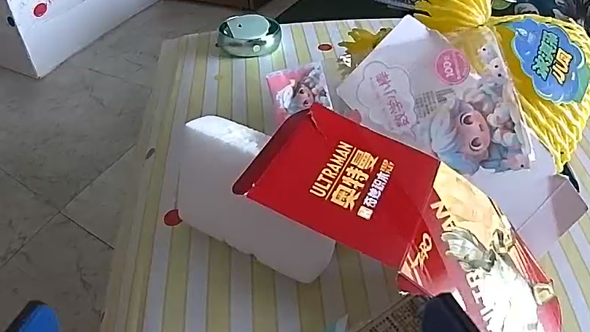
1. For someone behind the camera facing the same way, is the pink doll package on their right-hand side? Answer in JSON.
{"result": "yes"}
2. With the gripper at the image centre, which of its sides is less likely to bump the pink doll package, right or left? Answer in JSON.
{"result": "left"}
